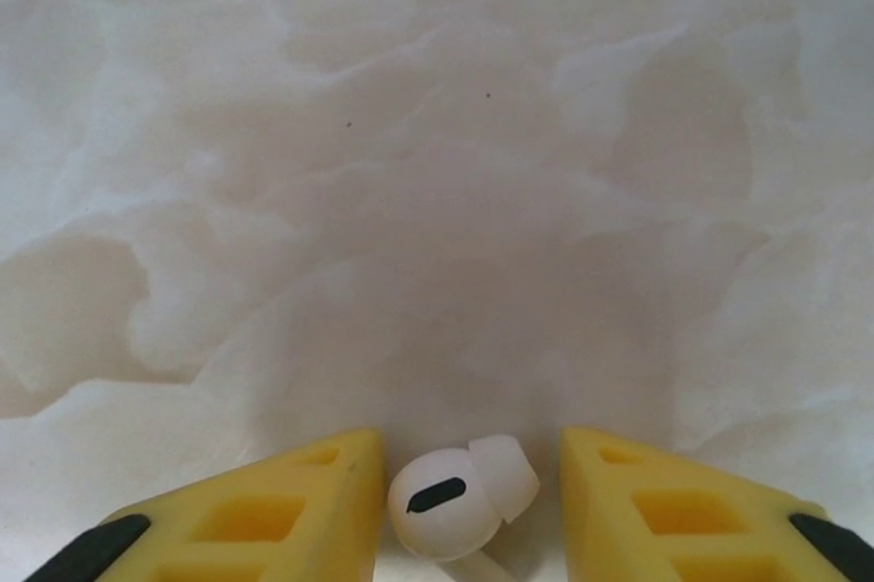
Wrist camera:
Measured left/right from the fingertips, the white earbud seen at column 439, row 502 sits 0.5 cm to the left.
